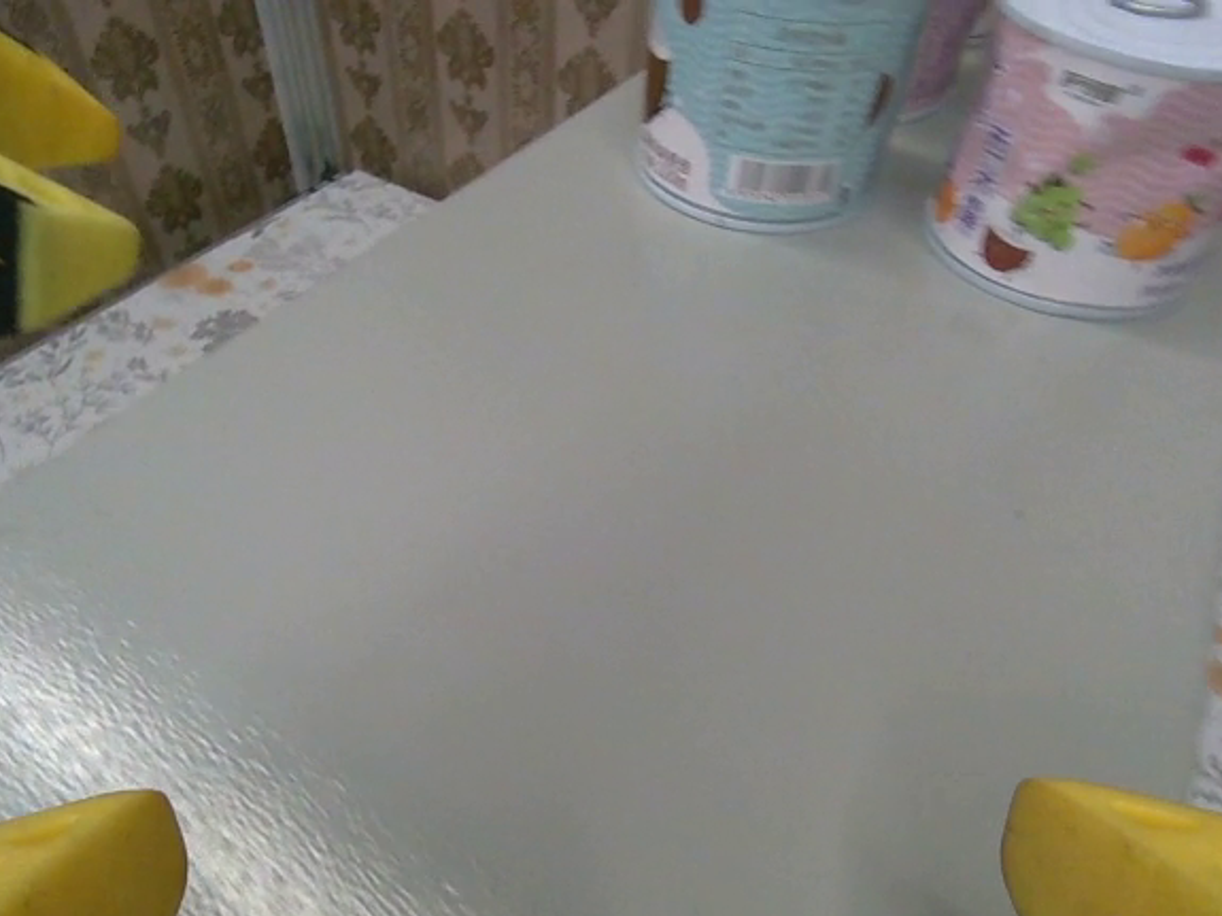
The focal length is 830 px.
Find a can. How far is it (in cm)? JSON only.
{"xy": [774, 96], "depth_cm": 20.8}
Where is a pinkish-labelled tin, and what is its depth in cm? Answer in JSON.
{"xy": [953, 37], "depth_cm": 27.2}
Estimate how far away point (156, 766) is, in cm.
12.5
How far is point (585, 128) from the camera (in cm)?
27.2
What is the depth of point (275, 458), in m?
0.168
